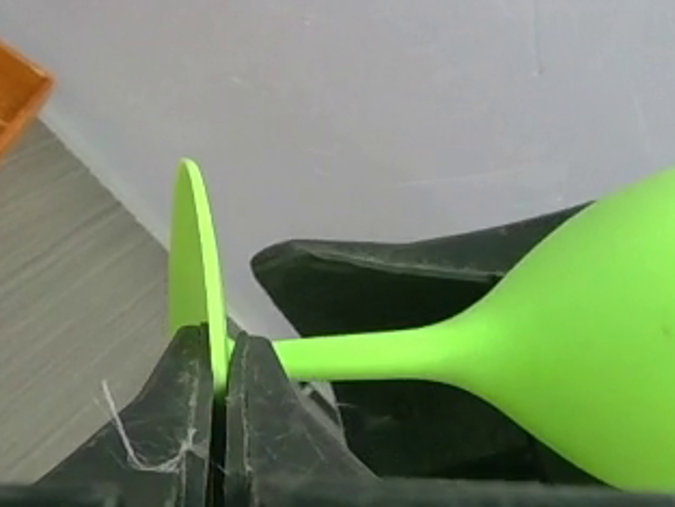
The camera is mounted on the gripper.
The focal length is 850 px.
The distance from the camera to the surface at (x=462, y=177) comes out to 67.1 cm.
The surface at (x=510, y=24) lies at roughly 61.1 cm from the camera.
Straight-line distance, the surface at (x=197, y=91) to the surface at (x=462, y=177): 23.7 cm.
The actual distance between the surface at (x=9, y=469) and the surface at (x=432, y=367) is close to 43.0 cm.
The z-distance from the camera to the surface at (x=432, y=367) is 16.1 cm.
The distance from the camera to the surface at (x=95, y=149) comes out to 77.0 cm.
